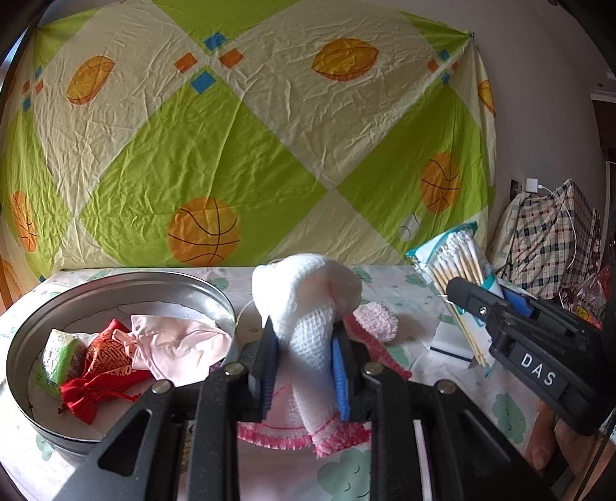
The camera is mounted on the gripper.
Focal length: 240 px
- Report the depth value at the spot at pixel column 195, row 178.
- 39.4 centimetres.
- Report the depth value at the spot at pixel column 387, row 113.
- 43.9 centimetres.
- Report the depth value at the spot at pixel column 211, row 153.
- 38.7 centimetres.
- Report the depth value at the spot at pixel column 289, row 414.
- 9.0 centimetres.
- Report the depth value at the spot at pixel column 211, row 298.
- 26.4 centimetres.
